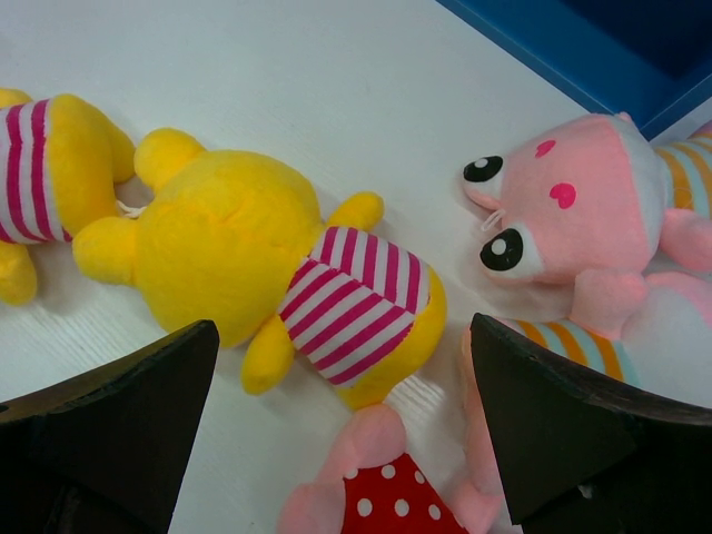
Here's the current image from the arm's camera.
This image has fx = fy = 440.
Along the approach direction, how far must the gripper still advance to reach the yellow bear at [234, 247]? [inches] About 2.7 in
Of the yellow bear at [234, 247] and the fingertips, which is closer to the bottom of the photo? The fingertips
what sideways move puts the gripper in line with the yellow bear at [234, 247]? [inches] Left: 2.2 in
